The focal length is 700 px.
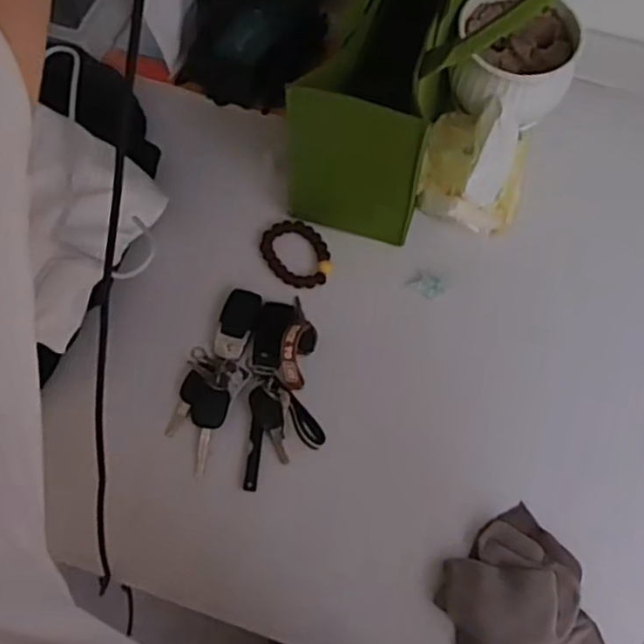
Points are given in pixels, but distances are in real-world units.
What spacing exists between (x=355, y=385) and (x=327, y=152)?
234 mm

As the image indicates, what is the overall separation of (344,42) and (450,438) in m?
0.381

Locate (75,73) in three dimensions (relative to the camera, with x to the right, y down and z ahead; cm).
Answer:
(-25.0, -25.2, 71.3)

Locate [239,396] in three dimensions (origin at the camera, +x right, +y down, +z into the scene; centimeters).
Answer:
(-7.9, 7.2, 67.0)

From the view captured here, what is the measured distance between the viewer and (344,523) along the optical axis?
672 mm

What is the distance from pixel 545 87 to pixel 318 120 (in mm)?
279

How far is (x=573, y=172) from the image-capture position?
0.809 metres

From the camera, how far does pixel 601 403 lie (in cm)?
66.4

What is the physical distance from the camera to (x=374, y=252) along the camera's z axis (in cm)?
73.6

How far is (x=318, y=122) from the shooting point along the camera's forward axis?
0.602m

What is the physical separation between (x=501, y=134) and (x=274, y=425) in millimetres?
370

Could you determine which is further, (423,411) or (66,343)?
(423,411)

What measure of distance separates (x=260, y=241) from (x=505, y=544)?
38.4 cm

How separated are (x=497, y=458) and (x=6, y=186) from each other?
54.8cm

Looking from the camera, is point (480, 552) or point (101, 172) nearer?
point (480, 552)

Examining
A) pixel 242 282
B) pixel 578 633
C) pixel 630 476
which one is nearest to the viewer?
pixel 578 633

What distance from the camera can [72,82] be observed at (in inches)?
27.86

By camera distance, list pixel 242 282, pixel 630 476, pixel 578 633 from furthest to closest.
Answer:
pixel 242 282
pixel 630 476
pixel 578 633

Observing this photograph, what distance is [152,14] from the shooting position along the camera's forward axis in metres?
0.749

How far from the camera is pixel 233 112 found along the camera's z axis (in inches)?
30.83

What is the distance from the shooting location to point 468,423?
2.255 ft

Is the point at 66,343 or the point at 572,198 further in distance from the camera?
the point at 572,198

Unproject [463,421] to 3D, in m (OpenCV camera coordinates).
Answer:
(0.140, 0.098, 0.689)
